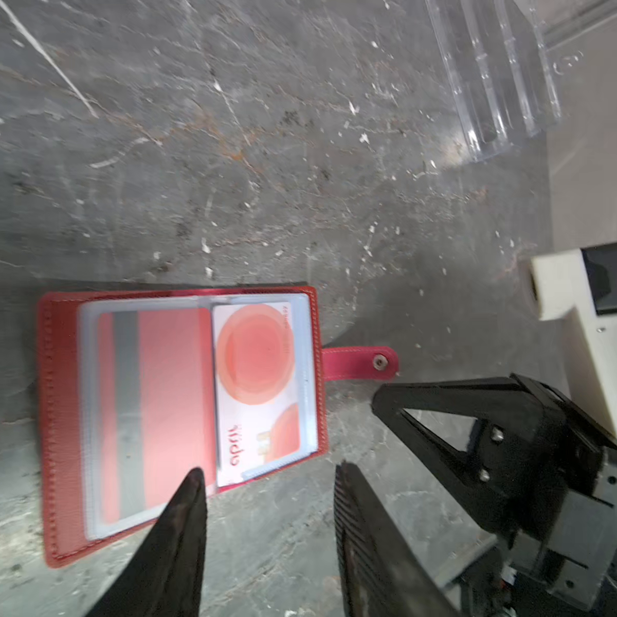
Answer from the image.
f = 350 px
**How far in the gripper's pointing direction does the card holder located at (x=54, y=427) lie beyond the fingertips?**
roughly 44 mm

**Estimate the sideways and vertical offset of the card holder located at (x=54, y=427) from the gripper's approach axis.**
89 mm to the left; 23 mm down

